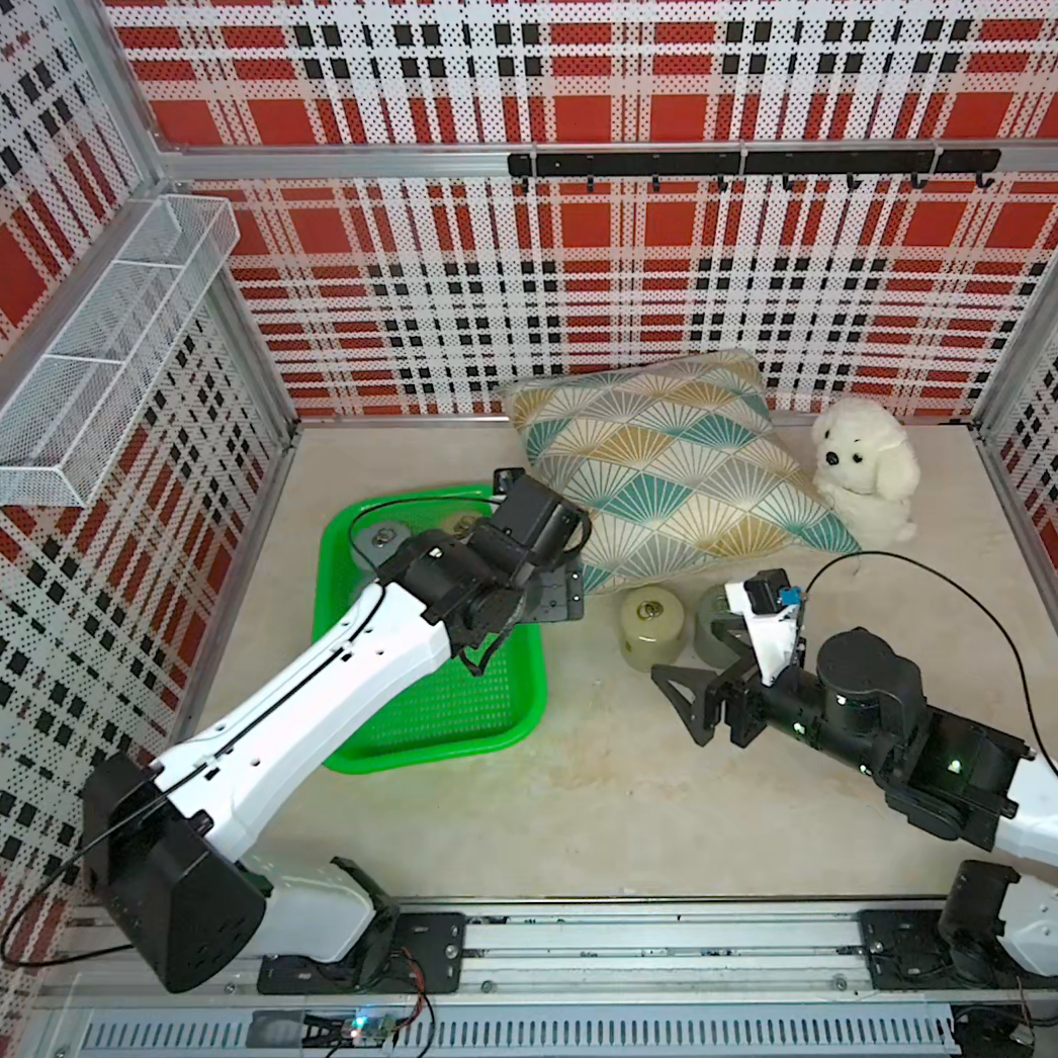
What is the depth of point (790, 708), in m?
0.621
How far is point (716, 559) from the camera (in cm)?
95.1
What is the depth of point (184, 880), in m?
0.381
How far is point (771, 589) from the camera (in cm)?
60.7
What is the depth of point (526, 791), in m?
0.854
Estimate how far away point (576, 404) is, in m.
1.045
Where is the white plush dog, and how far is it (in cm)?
(866, 465), 93.8 cm
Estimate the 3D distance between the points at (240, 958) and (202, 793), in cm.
12.9
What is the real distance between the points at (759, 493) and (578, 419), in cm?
26.6
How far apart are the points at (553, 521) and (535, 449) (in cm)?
45.2
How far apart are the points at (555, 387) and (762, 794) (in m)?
0.604
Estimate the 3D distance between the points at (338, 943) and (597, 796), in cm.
32.3
